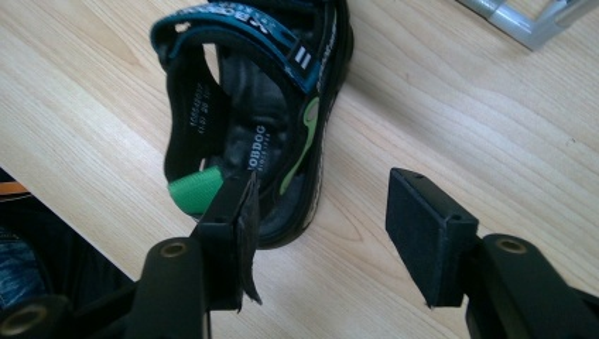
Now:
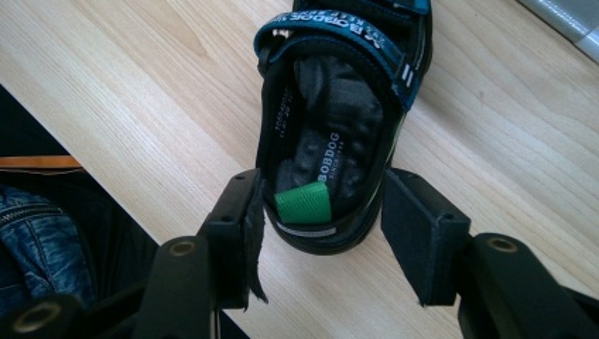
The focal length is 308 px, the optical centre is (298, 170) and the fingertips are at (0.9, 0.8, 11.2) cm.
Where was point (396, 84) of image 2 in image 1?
[289, 66]
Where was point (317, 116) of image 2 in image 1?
[242, 111]
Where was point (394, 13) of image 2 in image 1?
[297, 2]
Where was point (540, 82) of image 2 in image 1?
[461, 59]
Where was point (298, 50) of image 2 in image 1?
[191, 42]
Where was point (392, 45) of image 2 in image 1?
[284, 30]
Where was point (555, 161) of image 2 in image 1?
[484, 134]
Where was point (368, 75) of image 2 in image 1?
[260, 61]
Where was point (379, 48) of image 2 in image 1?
[267, 33]
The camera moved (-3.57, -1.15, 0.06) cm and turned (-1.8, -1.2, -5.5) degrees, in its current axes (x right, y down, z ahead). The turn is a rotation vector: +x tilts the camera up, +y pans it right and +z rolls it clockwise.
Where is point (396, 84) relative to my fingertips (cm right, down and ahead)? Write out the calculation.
Match in image 1: (289, 66)
Lens distortion: small
Corrected for the turn = (289, 66) rotated by (1.8, 1.2, 5.5) degrees = (306, 55)
Disparity in x = 306 - 396 = -90 px
Pixels from centre = 306 - 298 = 8 px
Depth = (focal length * move right - pixels from centre * move ahead) / disparity = (308 * (-3.57) - 8 * 0.06) / (-90) = (-1099.56 - 0.48) / (-90) = -1100.04 / (-90) = 12.2 cm
Right of the camera = (x - centre x) * depth / focal length = (396 - 298) * 12.2 / 308 = 3.9 cm
Down from the camera = (y - centre y) * depth / focal length = (84 - 170) * 12.2 / 308 = -3.4 cm
Offset = (right, down, depth) - fingertips = (3.9, -3.4, 12.2) - (0.9, 0.8, 11.2) = (3.0, -4.2, 1.0) cm
Would the fingertips close on that exact spot? no
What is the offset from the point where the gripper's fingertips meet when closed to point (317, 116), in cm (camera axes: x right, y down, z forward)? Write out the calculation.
Match in image 1: (242, 111)
Lens distortion: small
Corrected for the turn = (242, 111) rotated by (1.8, 1.2, 5.5) degrees = (255, 96)
Disparity in x = 255 - 317 = -62 px
Pixels from centre = 255 - 298 = -43 px
Depth = (focal length * move right - pixels from centre * move ahead) / disparity = (308 * (-3.57) - (-43) * 0.06) / (-62) = (-1099.56 - (-2.58)) / (-62) = -1096.98 / (-62) = 17.7 cm
Right of the camera = (x - centre x) * depth / focal length = (317 - 298) * 17.7 / 308 = 1.1 cm
Down from the camera = (y - centre y) * depth / focal length = (116 - 170) * 17.7 / 308 = -3.1 cm
Offset = (right, down, depth) - fingertips = (1.1, -3.1, 17.7) - (0.9, 0.8, 11.2) = (0.2, -3.9, 6.5) cm
Would the fingertips close on that exact spot? no
